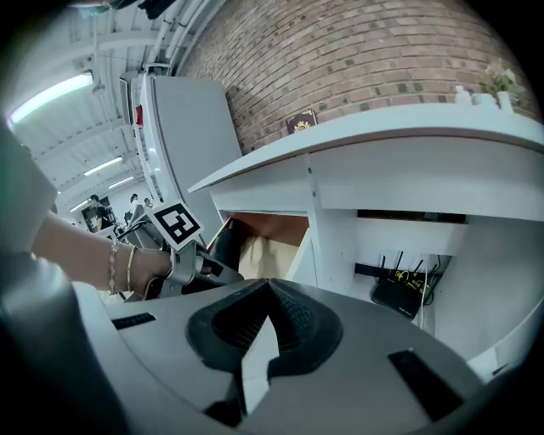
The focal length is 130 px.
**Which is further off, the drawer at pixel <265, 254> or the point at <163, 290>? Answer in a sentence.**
As for the drawer at pixel <265, 254> and the point at <163, 290>, the farther away is the drawer at pixel <265, 254>.

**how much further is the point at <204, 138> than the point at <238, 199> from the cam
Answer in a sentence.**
From the camera, the point at <204, 138> is more distant than the point at <238, 199> by 0.376 m.

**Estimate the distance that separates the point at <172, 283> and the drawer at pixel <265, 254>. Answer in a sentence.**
In the real scene, the point at <172, 283> and the drawer at pixel <265, 254> are separated by 0.256 m, point to point.

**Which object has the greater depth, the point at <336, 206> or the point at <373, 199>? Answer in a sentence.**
Seen from the camera, of the point at <336, 206> and the point at <373, 199> the further one is the point at <336, 206>.

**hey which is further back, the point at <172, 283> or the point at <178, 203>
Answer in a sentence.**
When the point at <172, 283> and the point at <178, 203> are compared by camera distance, the farther is the point at <178, 203>.

